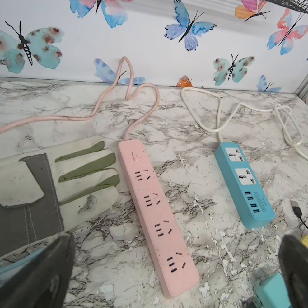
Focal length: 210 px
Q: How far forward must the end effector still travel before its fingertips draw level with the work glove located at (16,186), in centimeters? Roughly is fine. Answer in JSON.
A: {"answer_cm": 16}
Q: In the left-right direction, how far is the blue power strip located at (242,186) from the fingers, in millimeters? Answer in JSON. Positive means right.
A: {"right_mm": 126}
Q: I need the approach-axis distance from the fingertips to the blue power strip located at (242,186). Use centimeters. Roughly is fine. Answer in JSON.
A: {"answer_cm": 23}
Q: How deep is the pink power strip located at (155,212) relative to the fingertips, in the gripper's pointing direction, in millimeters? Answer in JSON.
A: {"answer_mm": 151}
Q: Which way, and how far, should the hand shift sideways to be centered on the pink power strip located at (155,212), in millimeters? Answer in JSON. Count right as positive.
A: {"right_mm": -24}
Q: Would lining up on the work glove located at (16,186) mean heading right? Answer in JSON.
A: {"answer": false}
